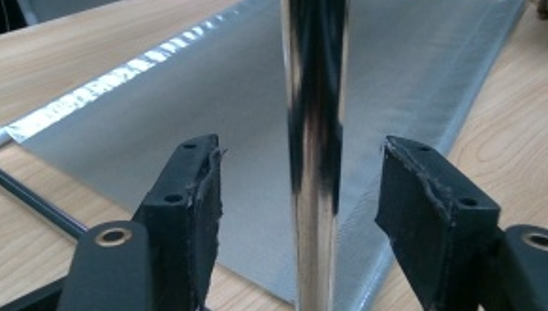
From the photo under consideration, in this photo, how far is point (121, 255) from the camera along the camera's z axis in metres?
0.06

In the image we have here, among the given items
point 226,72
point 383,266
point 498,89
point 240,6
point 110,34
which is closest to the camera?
point 383,266

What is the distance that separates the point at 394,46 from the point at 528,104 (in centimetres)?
12.2

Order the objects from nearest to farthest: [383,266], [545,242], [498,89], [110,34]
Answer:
[545,242] → [383,266] → [498,89] → [110,34]

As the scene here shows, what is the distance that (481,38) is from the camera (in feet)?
1.22

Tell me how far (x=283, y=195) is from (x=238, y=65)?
0.542ft

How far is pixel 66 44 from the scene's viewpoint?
1.356 feet

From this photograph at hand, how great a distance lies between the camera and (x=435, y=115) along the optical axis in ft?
0.93

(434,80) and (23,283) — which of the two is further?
(434,80)

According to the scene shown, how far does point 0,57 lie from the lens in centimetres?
39.7

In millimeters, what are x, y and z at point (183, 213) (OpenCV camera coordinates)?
(-16, 10, 72)

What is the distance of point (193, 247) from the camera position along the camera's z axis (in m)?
0.07

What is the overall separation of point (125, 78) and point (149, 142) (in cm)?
10.2

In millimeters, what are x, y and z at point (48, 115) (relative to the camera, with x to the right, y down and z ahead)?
(-173, -30, 306)

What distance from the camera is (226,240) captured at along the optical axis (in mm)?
207

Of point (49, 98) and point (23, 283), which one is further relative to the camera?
point (49, 98)

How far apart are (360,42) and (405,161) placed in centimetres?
31.0

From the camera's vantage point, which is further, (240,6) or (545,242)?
(240,6)

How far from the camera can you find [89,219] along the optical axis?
22.2 centimetres

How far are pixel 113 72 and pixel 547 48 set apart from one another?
0.38 meters

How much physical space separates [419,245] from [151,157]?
0.685 feet

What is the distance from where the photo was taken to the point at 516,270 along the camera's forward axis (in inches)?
2.48

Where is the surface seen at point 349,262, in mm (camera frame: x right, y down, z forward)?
(35, 50, 194)
